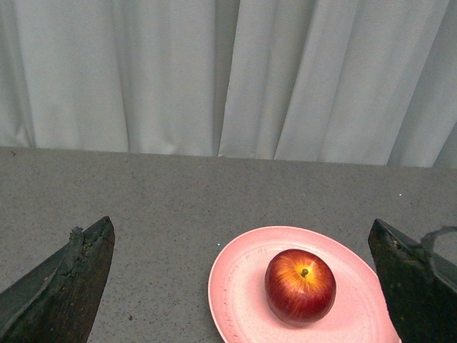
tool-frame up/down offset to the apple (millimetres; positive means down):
207
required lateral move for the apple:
right
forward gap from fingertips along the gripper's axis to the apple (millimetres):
148
